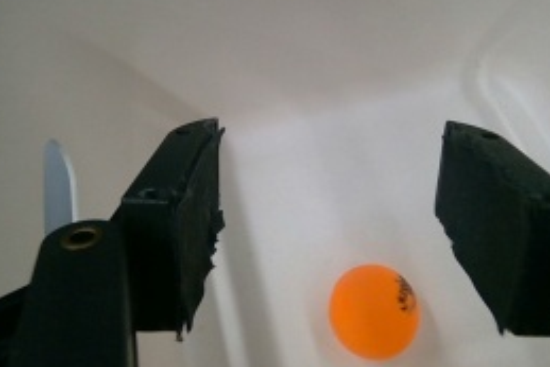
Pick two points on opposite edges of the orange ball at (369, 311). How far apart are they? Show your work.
True size ≈ 4.1 cm
Edge pixels: (330, 311), (417, 311)
Apparent size = 417 - 330 = 87 px
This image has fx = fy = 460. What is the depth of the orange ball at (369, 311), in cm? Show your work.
Distance = focal length * true size / apparent size = 460 * 4.1 / 87 = 21.7 cm
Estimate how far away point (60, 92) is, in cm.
17.3
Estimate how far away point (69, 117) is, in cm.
17.6
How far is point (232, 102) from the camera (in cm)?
26.2
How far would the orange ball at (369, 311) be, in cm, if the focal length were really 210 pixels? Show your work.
Distance = focal length * true size / apparent size = 210 * 4.1 / 87 = 9.9 cm
